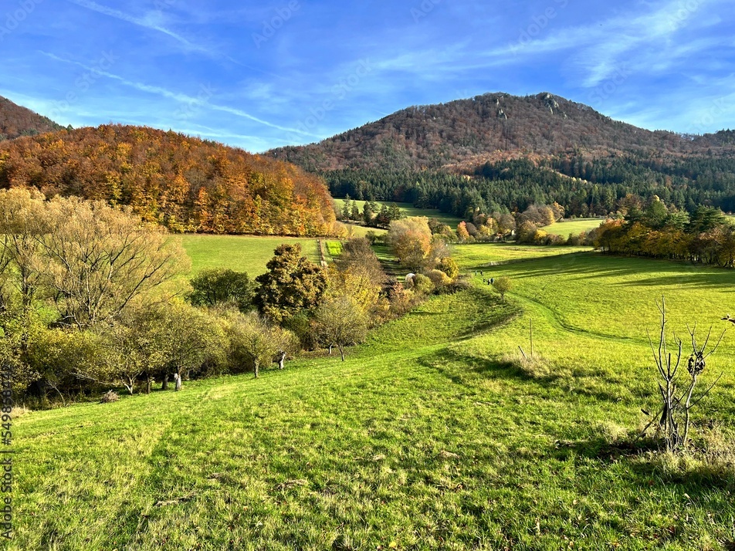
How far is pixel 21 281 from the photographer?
29750 millimetres

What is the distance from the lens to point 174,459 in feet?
36.0

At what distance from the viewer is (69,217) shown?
32641 millimetres

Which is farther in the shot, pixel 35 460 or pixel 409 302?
pixel 409 302

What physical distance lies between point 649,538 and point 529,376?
10.5 metres

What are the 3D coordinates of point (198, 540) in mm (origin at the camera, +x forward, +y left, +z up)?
(7185, 3598, -5651)

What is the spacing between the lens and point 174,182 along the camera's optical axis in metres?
73.5

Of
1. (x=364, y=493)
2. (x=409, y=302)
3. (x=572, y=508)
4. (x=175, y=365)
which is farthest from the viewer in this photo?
(x=409, y=302)

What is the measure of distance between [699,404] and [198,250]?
69661 mm

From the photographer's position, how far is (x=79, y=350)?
24.4 m

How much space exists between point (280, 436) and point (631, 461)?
10669mm

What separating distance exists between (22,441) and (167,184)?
236ft

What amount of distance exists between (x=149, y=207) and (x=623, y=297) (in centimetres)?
8543

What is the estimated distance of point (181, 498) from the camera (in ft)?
28.8

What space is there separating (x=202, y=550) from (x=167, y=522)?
1.51 meters

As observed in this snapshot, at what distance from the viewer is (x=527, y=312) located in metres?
41.1

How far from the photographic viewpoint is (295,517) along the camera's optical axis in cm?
762

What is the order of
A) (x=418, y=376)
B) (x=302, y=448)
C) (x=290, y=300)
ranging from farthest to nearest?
(x=290, y=300), (x=418, y=376), (x=302, y=448)

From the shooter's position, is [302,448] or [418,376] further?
[418,376]

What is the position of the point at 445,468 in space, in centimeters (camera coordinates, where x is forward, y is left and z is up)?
(906, -213, -529)

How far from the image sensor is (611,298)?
43.9 m

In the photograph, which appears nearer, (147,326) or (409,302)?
(147,326)

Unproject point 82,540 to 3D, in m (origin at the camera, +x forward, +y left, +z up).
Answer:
(7.36, 6.14, -5.74)
